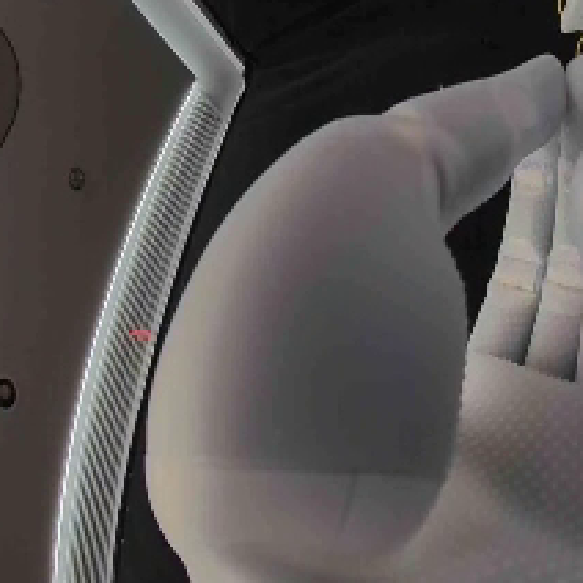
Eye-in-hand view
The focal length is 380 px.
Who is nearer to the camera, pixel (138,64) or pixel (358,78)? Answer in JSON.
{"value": "pixel (358,78)"}
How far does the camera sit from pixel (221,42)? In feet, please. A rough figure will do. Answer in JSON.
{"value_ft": 5}
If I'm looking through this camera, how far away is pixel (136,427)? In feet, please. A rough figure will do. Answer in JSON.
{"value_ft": 5}
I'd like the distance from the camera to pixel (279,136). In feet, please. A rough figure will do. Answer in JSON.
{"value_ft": 4}
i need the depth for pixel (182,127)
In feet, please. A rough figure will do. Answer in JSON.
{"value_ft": 5}
